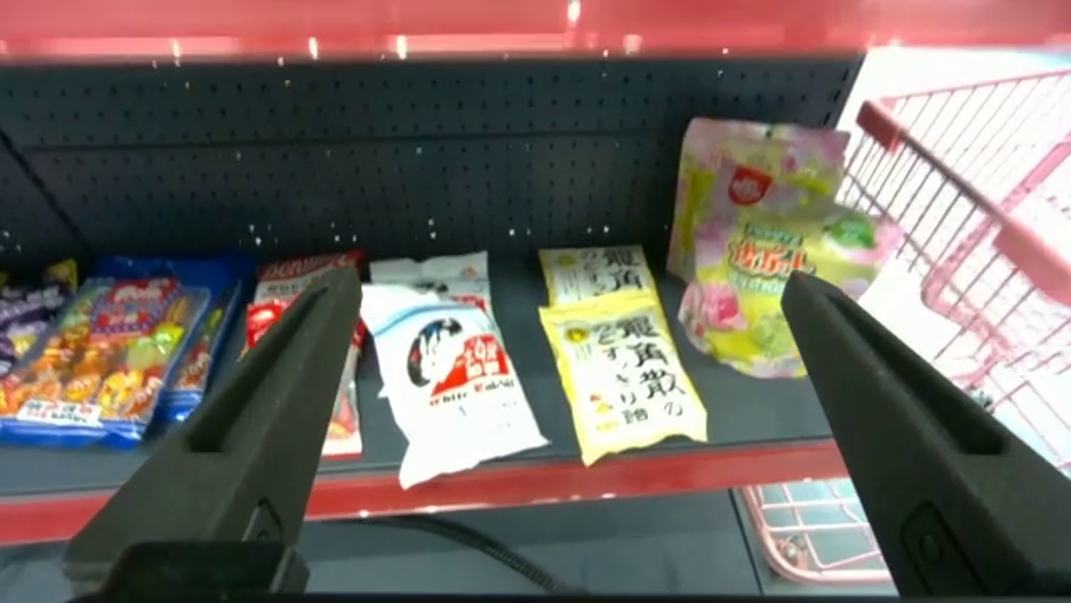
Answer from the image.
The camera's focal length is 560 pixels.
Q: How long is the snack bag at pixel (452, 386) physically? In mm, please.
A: I'd put the snack bag at pixel (452, 386) at 177 millimetres.
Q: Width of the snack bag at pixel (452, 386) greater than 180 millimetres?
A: no
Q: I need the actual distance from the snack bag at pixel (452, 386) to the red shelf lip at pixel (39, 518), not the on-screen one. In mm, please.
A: About 381 millimetres apart.
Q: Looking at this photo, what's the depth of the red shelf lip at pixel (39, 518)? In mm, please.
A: Approximately 492 millimetres.
